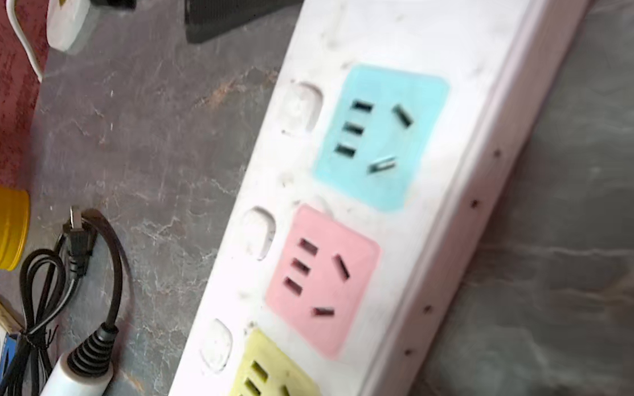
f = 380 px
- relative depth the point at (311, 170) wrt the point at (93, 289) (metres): -0.166
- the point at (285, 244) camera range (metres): 0.121
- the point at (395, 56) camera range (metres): 0.109
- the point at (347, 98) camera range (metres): 0.117
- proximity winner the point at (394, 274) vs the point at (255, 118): point at (394, 274)
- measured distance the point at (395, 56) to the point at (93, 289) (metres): 0.282
